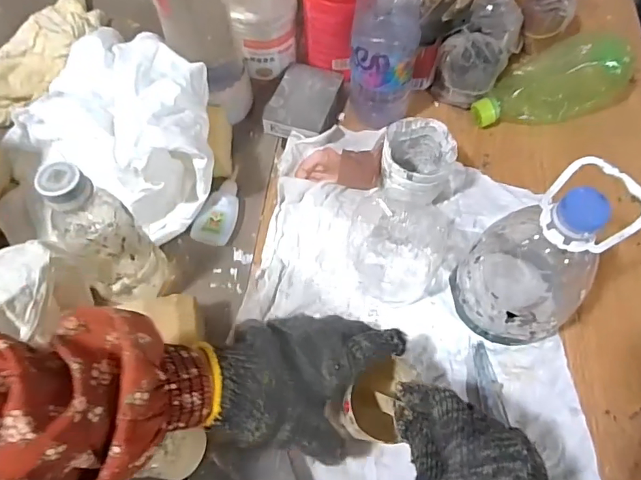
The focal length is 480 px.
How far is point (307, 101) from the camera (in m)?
0.549
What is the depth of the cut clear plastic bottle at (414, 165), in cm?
48.9
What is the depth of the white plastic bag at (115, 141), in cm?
48.3
